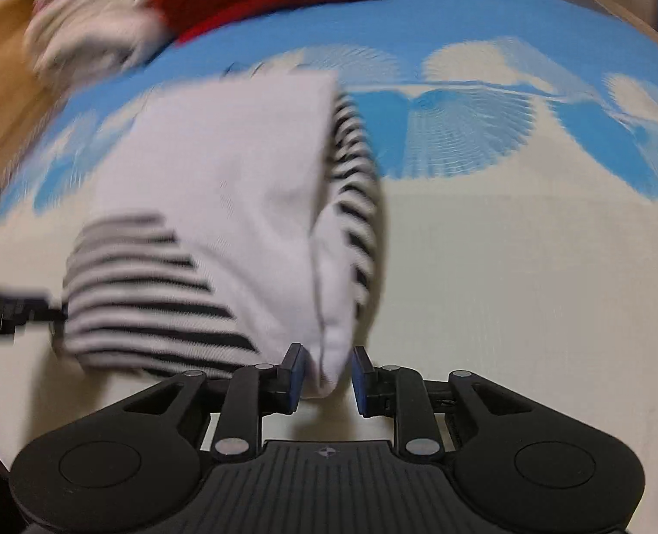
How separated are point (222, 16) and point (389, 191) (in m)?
0.736

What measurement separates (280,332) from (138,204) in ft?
0.485

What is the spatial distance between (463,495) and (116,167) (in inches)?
12.72

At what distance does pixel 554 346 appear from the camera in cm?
16.9

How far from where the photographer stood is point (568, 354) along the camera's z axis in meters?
0.163

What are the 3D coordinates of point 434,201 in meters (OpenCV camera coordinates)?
(0.083, -0.052, 0.242)

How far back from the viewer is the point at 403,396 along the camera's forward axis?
79 mm

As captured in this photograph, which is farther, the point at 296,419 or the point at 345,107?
the point at 345,107

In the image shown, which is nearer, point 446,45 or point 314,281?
point 314,281

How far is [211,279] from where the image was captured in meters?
0.166

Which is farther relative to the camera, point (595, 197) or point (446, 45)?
point (446, 45)

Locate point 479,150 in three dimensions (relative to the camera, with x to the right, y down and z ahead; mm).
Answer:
(138, -108, 261)

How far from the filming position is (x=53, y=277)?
310 millimetres

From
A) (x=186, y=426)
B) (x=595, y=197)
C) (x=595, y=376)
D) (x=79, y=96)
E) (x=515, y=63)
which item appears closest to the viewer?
(x=186, y=426)

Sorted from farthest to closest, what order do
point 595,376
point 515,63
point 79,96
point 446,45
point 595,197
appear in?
point 79,96 → point 446,45 → point 515,63 → point 595,197 → point 595,376

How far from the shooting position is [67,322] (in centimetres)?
19.0

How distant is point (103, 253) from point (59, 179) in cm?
47.8

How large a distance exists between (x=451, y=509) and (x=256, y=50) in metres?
0.642

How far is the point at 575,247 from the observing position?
0.643 feet

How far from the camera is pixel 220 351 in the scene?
15.1 cm

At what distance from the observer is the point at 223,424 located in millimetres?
63

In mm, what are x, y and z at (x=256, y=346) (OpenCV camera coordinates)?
(-35, 38, 149)

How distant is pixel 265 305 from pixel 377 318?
0.079m
